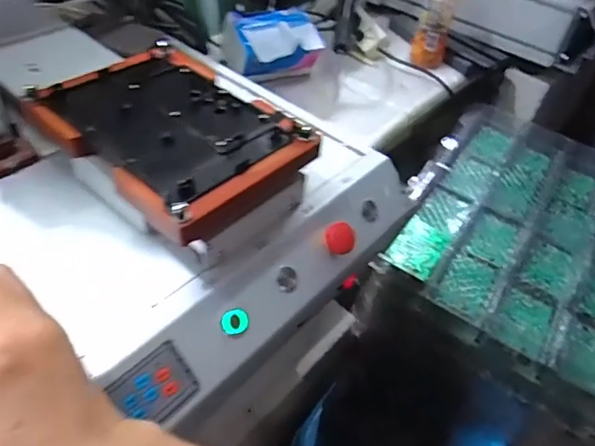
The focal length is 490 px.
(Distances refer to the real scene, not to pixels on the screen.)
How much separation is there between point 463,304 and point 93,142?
1.615ft

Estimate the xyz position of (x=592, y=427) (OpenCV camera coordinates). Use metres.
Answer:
(0.358, 0.248, 0.611)

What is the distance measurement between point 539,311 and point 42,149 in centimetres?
62.1

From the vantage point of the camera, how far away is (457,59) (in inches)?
36.39

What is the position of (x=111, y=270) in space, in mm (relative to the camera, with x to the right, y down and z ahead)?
(-144, 36, 385)

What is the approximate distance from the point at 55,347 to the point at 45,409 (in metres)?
0.03

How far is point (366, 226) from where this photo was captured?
477 millimetres

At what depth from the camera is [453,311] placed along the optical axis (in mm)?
648

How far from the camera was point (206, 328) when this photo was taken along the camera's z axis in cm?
36.8

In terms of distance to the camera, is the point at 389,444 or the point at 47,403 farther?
the point at 389,444

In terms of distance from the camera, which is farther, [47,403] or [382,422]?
[382,422]

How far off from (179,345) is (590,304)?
0.57 metres

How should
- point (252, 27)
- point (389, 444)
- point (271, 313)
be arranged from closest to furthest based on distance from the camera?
point (271, 313)
point (389, 444)
point (252, 27)

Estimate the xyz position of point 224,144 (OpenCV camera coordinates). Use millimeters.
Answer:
(-59, -64, 402)

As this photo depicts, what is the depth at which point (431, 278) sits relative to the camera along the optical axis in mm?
637

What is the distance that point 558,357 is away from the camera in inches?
23.37

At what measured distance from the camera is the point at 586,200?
2.681 feet

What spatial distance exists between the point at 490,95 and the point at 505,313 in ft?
1.47

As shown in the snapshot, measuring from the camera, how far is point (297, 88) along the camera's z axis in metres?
0.87

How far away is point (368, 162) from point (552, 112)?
91.8 centimetres

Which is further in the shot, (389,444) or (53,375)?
(389,444)

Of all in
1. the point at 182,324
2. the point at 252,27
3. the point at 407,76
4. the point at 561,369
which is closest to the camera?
the point at 182,324

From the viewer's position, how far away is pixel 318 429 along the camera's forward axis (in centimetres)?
72.4
